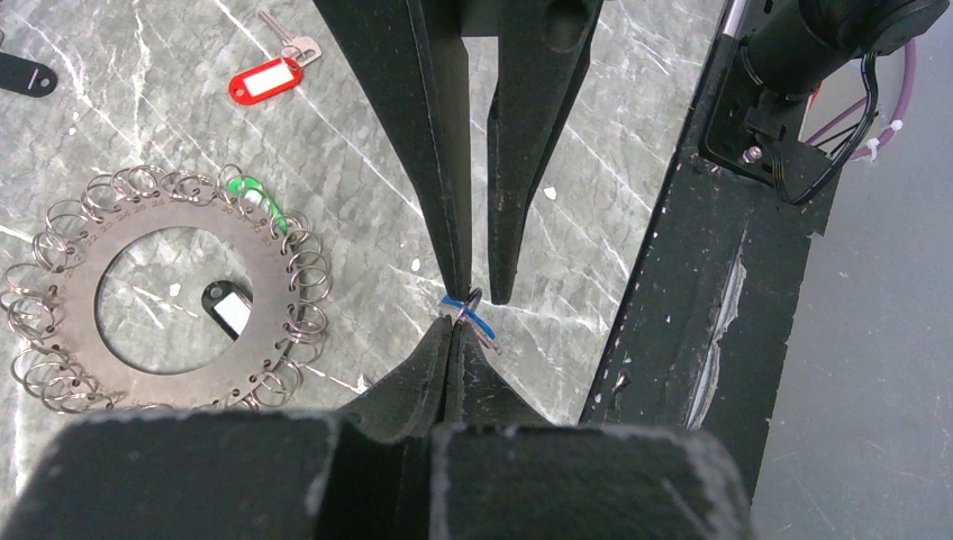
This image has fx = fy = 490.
Which way should I slide the crop box to centre the green-tagged key located at (243, 186), left or right? left
For 'the gripper does not have the red-tagged key located at (272, 78) on its ___ side' to be inaccurate in the camera view, which word goes in the blank, right or left? left
To slide the green-tagged key located at (243, 186) to the horizontal centre of the photo, which way should it move, right or left? right
